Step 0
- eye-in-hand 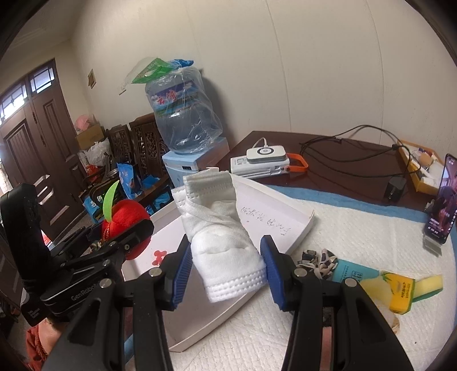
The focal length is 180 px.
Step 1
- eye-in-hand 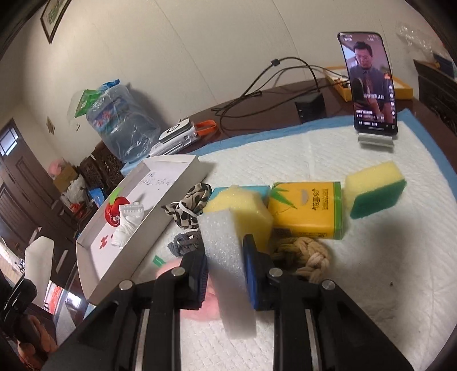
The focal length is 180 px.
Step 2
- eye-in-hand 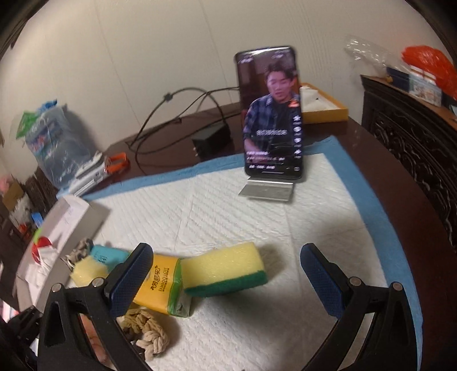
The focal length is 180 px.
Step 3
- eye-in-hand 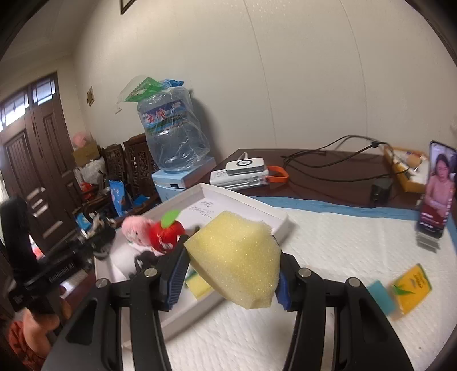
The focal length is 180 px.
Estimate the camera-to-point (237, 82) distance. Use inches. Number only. 25.7
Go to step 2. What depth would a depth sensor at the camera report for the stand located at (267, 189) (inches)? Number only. 7.7
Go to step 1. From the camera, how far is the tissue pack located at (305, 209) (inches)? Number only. 5.7
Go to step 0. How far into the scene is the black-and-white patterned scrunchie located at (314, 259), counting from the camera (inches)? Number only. 8.4
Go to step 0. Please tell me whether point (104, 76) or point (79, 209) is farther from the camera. point (79, 209)
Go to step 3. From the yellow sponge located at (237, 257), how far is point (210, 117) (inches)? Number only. 33.2
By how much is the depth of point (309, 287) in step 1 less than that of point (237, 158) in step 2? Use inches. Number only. 8.2
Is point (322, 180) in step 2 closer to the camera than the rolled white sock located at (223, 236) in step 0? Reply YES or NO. NO
